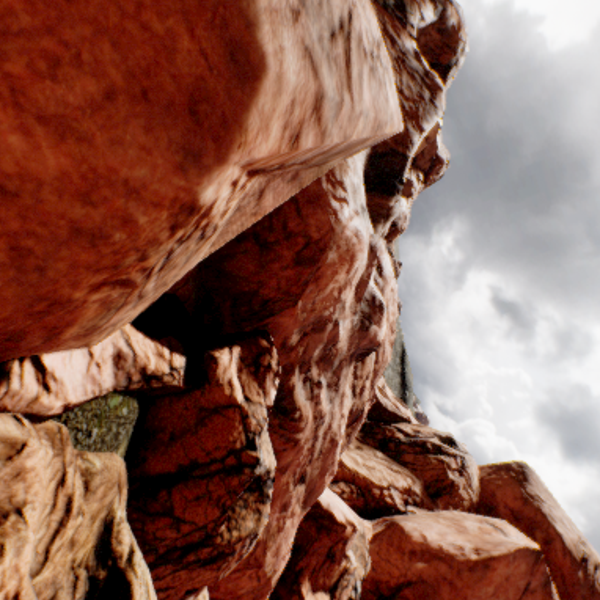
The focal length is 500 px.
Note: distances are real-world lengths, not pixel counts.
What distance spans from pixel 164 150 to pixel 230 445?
3131mm

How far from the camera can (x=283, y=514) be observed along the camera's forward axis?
23.2 feet

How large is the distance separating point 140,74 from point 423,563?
28.5 metres

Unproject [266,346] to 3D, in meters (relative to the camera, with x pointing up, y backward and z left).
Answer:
(-0.48, -5.01, 0.33)

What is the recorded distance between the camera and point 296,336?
552 centimetres

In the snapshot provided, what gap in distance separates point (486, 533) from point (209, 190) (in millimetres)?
32236

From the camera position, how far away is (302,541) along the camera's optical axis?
15.7 m

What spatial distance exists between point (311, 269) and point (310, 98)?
2.62 metres

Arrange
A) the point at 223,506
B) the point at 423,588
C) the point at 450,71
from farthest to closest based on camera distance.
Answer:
the point at 423,588 > the point at 450,71 > the point at 223,506

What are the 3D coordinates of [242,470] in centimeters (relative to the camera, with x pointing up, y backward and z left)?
(-156, -449, 52)

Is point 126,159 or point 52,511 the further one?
point 52,511

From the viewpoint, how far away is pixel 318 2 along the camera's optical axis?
92.0 inches

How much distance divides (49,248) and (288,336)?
12.0 feet

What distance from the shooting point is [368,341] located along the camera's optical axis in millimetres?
7242

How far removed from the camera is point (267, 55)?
6.62 ft

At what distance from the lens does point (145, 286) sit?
2770 mm

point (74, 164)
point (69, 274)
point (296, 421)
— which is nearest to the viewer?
point (74, 164)

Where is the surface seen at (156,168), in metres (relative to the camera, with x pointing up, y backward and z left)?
(0.49, -1.97, 0.54)

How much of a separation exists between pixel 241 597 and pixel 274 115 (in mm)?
7392

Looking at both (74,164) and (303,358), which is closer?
(74,164)

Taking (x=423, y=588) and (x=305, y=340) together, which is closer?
(x=305, y=340)

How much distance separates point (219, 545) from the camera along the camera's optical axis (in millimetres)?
4455

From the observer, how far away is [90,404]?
3.40 metres
